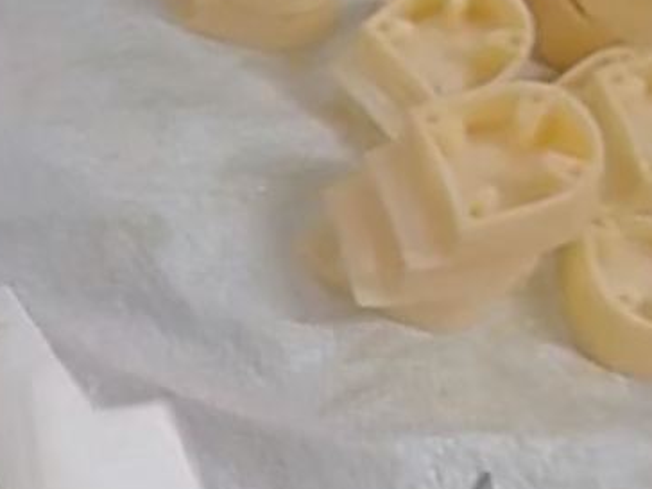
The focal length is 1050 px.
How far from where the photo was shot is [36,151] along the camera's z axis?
0.34 m

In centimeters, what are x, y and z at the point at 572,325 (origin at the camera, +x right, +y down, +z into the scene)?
(7.8, 2.6, 34.6)

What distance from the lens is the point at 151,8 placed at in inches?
15.14

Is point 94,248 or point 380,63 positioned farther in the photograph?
point 380,63

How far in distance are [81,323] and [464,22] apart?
172mm

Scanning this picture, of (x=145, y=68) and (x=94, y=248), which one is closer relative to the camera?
(x=94, y=248)

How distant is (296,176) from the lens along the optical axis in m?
0.35

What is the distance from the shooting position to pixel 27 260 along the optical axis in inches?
12.72

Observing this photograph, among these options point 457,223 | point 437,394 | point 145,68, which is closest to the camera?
point 457,223

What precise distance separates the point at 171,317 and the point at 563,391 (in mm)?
124

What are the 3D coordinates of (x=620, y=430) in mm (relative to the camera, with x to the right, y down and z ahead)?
(89, 56, 329)

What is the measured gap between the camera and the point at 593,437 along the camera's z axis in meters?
0.33

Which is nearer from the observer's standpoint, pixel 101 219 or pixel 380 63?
pixel 101 219

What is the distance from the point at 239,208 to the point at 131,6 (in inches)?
3.76

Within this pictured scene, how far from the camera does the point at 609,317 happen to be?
336 mm

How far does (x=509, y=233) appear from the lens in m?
0.30

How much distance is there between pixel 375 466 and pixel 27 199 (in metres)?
0.14

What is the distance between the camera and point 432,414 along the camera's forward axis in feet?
1.05

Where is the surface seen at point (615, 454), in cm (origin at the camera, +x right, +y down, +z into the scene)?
(8.6, 6.3, 32.4)

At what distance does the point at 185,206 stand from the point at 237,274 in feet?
0.09

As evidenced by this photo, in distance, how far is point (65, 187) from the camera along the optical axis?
0.33 m

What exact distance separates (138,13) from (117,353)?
0.14 meters

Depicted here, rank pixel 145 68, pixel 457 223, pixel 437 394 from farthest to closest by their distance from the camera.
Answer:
pixel 145 68
pixel 437 394
pixel 457 223
